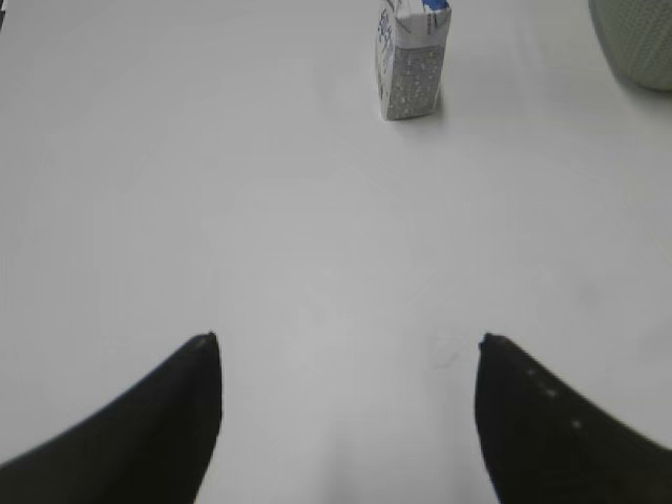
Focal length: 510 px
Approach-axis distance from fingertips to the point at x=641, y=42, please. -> 30.5 cm
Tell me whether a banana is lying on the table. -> No, there isn't one.
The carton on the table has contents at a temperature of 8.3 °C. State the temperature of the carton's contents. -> 8.3 °C
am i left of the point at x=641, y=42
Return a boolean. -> True
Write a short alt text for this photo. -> Small carton on a pale tabletop
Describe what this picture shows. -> A mostly empty pale surface with a small carton near the top, part of a grey-green object in the upper right corner, and two dark gripper fingers at the bottom.
